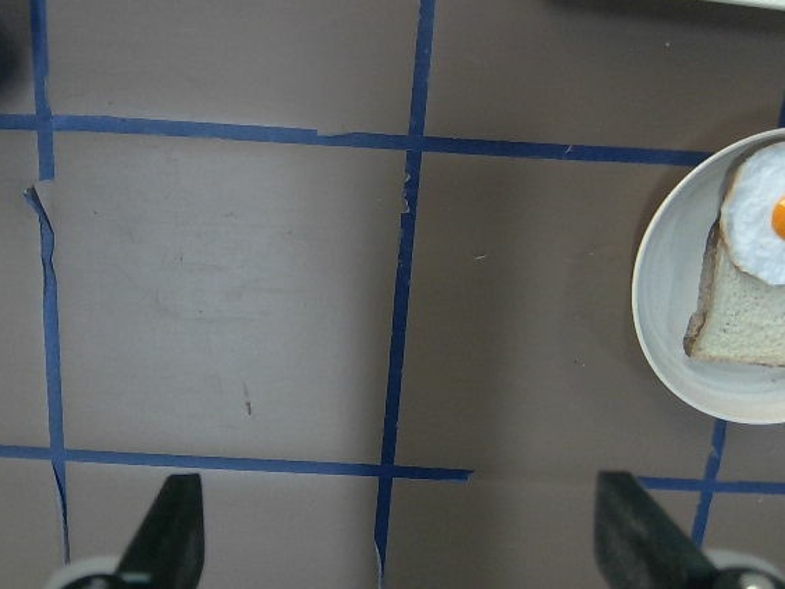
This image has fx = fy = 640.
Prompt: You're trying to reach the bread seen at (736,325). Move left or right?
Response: Hmm, right.

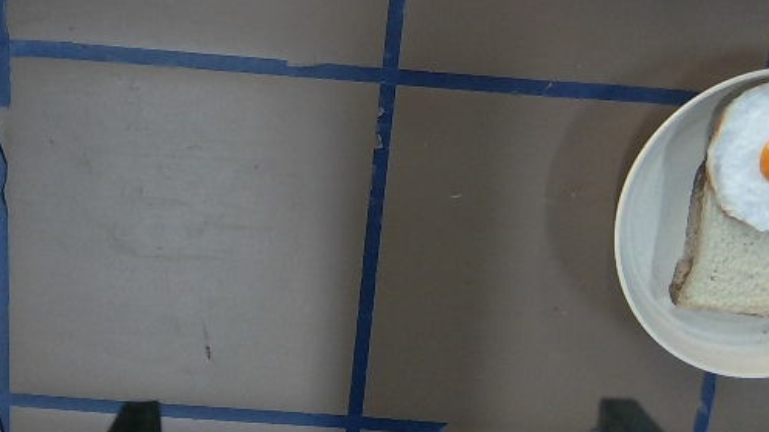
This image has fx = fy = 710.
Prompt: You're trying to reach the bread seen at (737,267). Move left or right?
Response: Hmm, right.

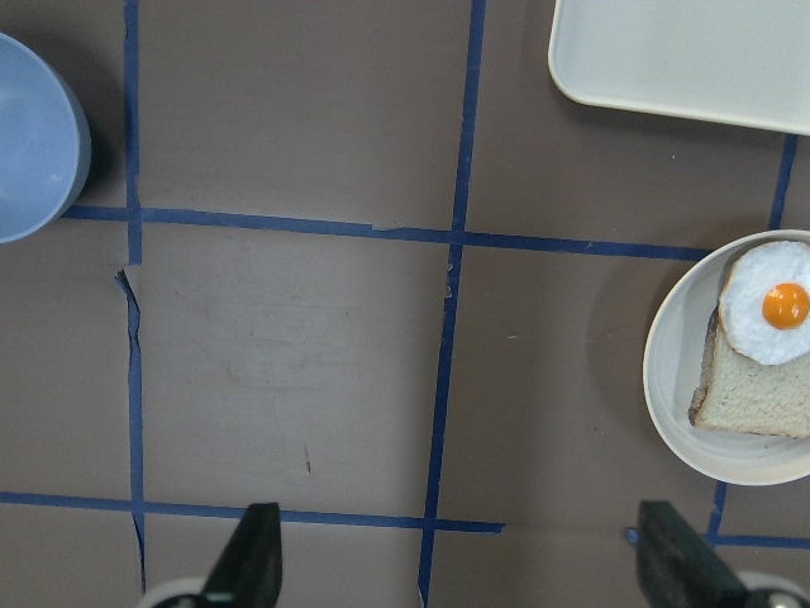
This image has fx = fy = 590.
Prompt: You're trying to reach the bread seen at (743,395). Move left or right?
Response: Hmm, right.

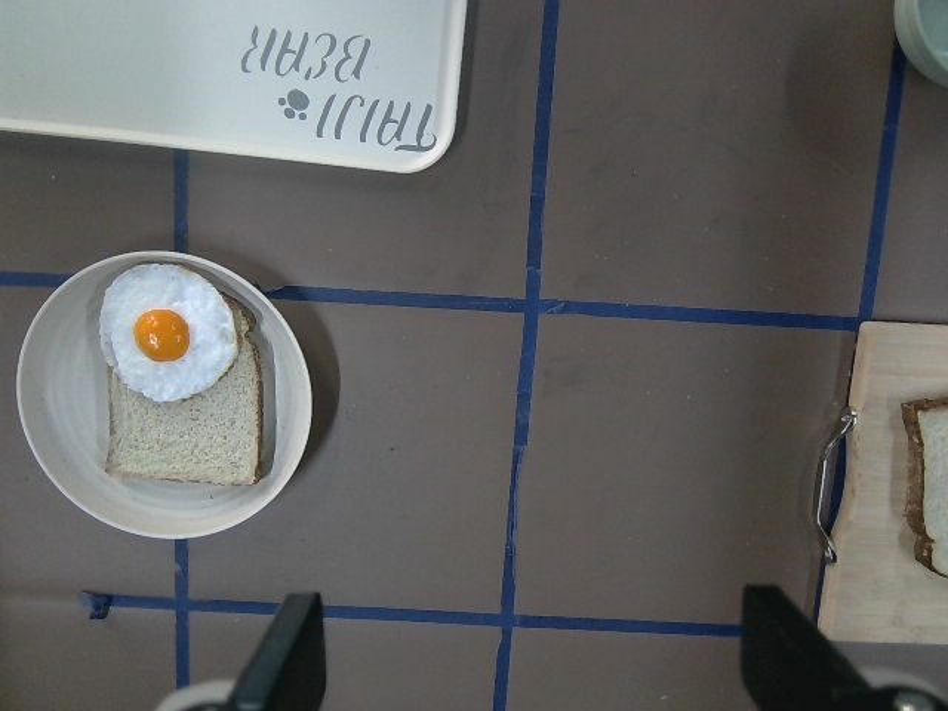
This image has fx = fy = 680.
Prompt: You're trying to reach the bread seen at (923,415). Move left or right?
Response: Hmm, right.

